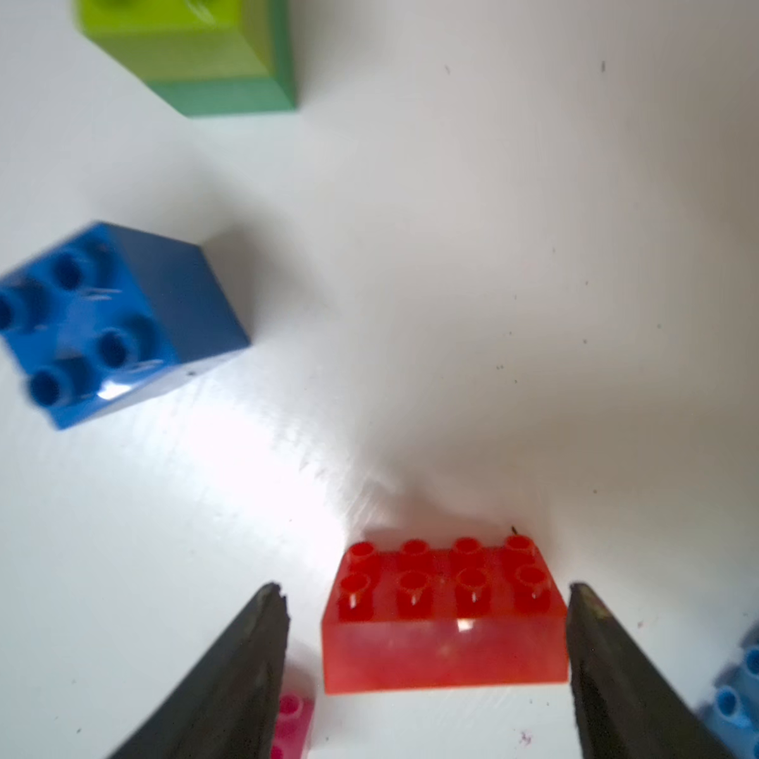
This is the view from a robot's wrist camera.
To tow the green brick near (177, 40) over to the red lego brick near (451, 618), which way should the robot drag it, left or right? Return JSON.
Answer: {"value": "right"}
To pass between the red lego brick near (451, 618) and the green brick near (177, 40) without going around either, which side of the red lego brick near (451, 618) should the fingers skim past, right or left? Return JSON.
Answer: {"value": "left"}
